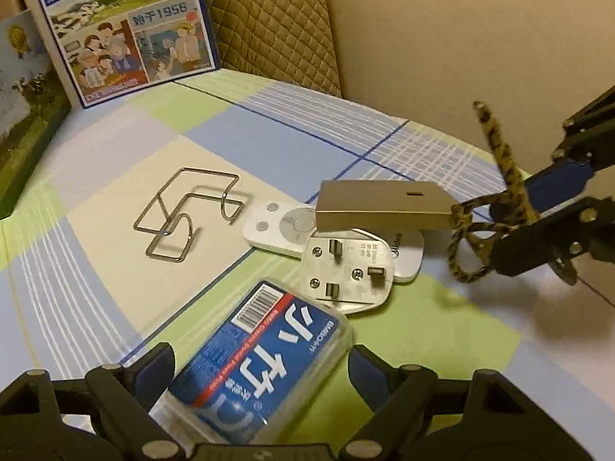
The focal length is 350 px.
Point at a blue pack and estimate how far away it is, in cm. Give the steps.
Location: (267, 359)
Edges: (217, 328), (305, 404)
Size in pixels = √((305 - 217)² + (404 - 328)²) = 116 px
Actual size ≈ 5.5 cm
Distance = focal length · actual size / size in pixels = 350 · 5.5 / 116 = 16.6 cm
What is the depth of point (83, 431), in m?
0.060
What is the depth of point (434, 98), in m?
0.687
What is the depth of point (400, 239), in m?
0.202
